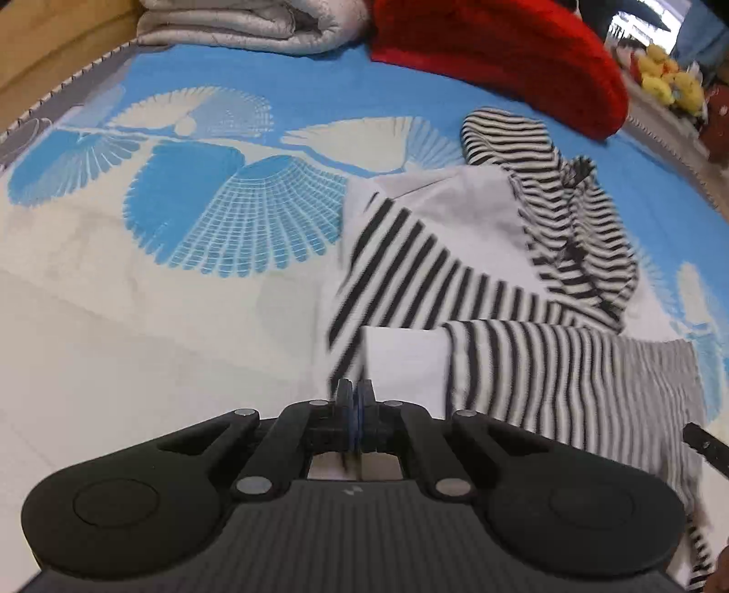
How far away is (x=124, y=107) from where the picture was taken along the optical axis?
36.0 centimetres

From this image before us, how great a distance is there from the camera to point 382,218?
0.256 meters

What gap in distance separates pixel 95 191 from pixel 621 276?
599 mm

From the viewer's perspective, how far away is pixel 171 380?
20.1 centimetres

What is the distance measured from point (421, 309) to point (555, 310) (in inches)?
5.27

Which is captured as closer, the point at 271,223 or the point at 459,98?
the point at 271,223

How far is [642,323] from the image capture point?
0.943ft

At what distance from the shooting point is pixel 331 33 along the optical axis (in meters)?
0.457

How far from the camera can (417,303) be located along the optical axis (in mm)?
251

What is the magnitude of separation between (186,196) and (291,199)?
0.103 meters

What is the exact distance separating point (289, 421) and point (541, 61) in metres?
0.702

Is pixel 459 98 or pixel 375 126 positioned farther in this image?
pixel 459 98

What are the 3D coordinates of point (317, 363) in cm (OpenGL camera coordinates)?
(-2.7, -3.9, -22.3)

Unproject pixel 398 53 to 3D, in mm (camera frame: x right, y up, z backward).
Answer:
(79, 483, -516)

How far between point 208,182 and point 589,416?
407 millimetres

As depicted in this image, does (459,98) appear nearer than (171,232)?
No

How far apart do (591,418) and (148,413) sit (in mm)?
342

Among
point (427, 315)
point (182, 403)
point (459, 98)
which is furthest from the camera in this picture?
point (459, 98)

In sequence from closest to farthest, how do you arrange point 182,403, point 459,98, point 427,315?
point 182,403, point 427,315, point 459,98

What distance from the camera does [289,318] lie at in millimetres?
238

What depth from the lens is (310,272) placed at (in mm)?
260

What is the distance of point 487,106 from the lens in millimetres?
494

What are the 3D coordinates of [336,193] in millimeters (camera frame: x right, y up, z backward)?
(-19, 105, -306)
